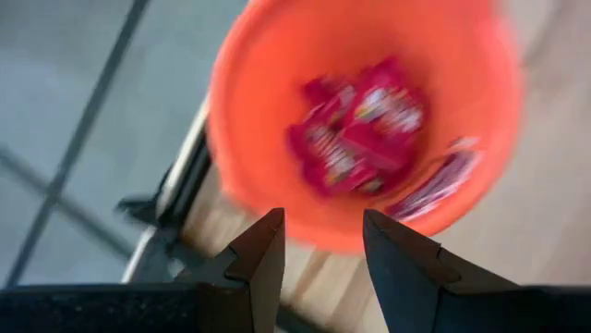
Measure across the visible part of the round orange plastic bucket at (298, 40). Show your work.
Actual size ≈ 16.5 cm
Opposite edges: (209, 126), (518, 126)
Size in pixels = 518 − 209 = 309 px
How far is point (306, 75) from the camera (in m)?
0.24
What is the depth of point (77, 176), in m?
1.42
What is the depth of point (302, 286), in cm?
30.0
